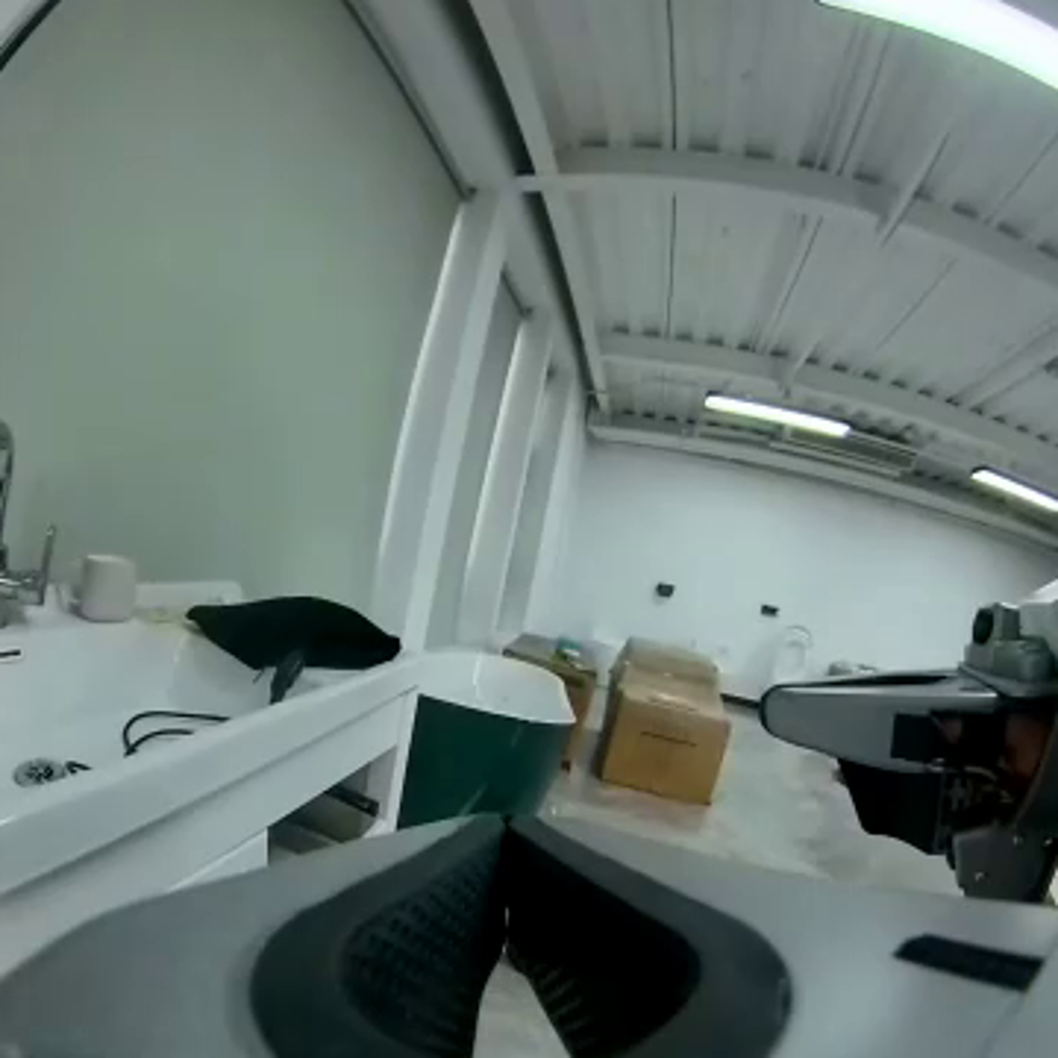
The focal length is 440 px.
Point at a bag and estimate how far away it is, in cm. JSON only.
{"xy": [295, 630], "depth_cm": 64.4}
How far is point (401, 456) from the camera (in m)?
1.670
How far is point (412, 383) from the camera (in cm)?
163.6
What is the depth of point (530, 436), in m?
2.631
